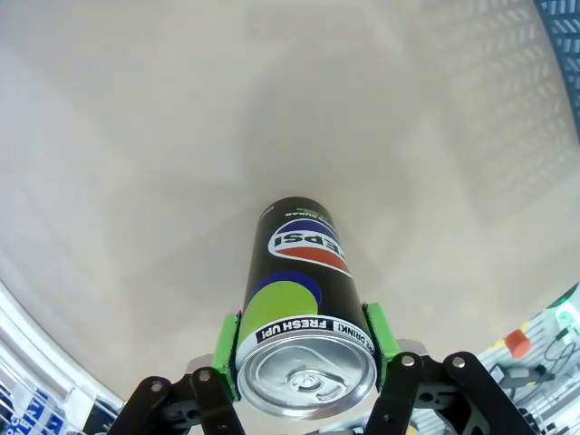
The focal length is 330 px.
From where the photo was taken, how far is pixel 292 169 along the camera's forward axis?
0.232m

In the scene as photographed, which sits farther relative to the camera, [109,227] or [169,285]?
[169,285]

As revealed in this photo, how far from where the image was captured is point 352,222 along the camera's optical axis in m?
0.252

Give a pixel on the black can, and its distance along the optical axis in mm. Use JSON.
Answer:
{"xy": [294, 273], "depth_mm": 137}

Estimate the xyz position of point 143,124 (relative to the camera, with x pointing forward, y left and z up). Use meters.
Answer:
(0.210, 0.110, 0.079)

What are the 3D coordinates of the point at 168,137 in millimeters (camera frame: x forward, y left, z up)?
(216, 92, 69)

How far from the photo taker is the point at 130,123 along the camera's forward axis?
209mm

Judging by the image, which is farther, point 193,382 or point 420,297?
point 420,297

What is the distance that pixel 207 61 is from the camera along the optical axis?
19.5 cm

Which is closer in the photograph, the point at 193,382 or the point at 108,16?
the point at 193,382

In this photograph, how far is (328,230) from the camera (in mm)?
185

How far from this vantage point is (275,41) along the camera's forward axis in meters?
0.192

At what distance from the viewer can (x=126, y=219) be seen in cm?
24.1

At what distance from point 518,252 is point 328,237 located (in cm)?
22.7

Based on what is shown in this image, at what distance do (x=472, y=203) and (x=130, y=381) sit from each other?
0.406m

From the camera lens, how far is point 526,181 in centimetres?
24.2

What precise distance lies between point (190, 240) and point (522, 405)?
894 mm

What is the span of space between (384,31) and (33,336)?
1.552 feet
